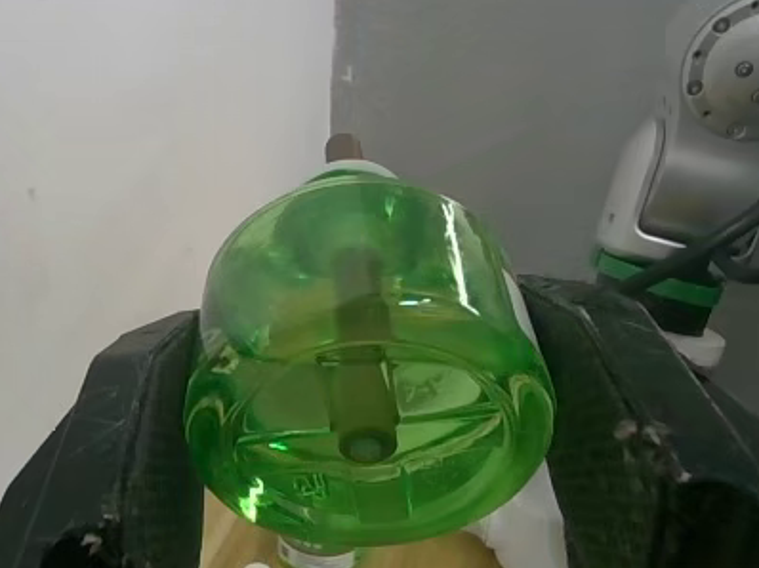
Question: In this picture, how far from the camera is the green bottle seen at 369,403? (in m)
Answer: 0.087 m

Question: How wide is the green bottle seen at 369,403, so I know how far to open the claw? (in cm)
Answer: 4.2 cm

